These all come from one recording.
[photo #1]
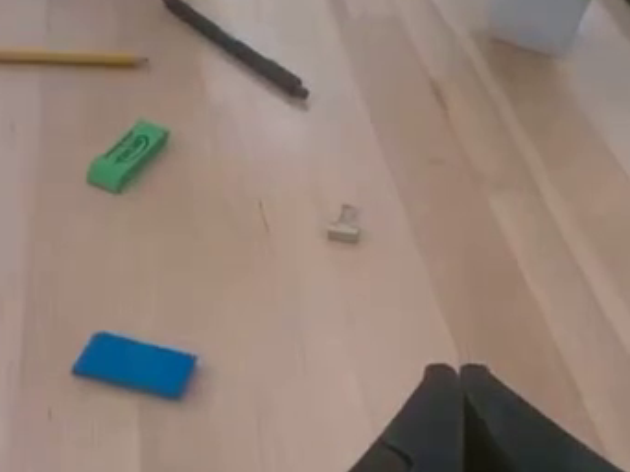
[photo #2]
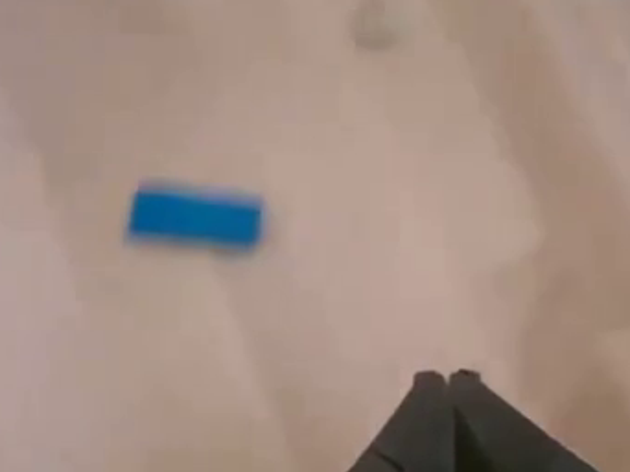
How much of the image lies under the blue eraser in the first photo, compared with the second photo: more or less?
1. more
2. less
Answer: 2.
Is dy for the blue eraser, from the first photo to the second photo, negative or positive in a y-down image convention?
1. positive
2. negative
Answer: 2.
